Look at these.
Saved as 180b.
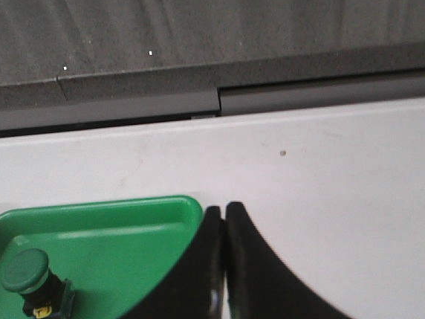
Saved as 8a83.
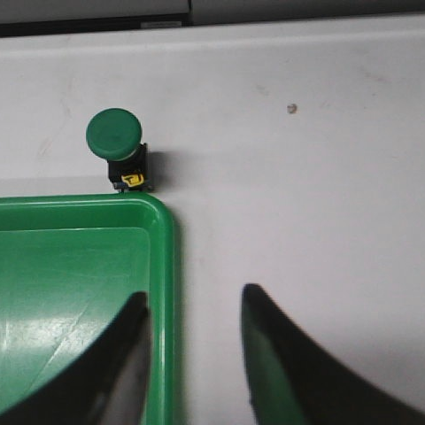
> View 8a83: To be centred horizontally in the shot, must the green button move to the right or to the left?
right
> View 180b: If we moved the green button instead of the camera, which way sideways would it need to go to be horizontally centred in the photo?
right
